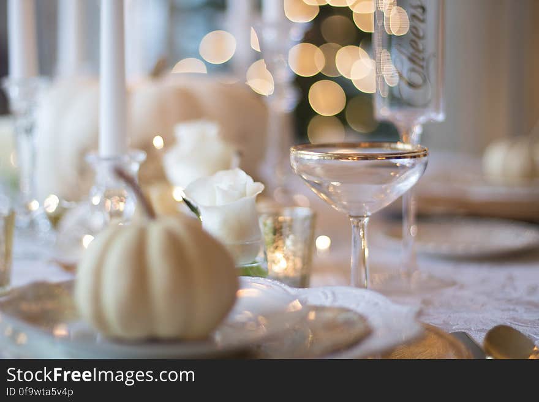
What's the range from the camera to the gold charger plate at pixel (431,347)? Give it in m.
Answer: 0.635 meters
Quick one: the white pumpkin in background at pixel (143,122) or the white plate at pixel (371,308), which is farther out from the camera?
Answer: the white pumpkin in background
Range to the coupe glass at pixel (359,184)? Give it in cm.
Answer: 67.7 centimeters
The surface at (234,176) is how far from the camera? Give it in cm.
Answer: 72.1 centimeters
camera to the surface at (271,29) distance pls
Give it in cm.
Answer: 110.3 centimeters
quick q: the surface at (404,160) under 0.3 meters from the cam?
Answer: no
